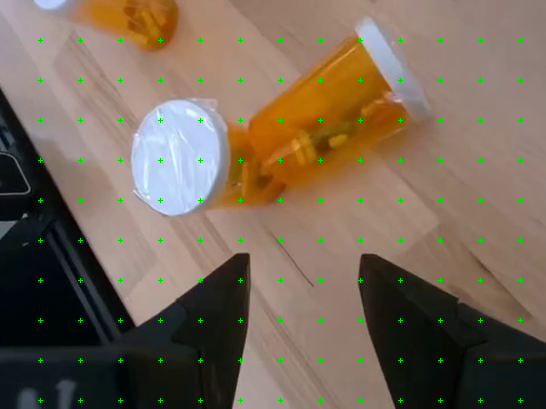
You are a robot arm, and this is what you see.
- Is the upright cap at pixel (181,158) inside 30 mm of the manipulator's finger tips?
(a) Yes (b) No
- (b) No
